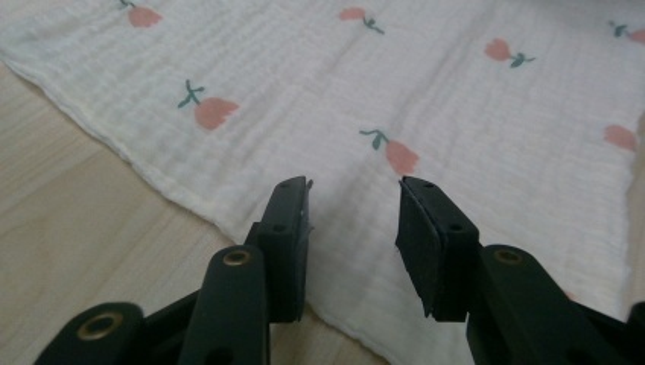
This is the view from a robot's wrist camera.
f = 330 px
Along the viewing direction, how far away is the spot at pixel (x=178, y=272) in m? Format: JSON Answer: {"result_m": 0.114}
Estimate how far the spot at pixel (x=569, y=37) lies from the white crinkled cloth located at (x=425, y=84) in the physical scene. I need it in m. Format: JSON Answer: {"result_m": 0.113}
Please give distance of the spot at pixel (x=556, y=231) from the spot at pixel (x=178, y=272). I need it in m. Format: JSON Answer: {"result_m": 0.151}
Of the white crinkled cloth located at (x=425, y=84) and the spot at pixel (x=280, y=341), which lies nearer to the camera? Format: JSON Answer: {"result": "spot at pixel (x=280, y=341)"}
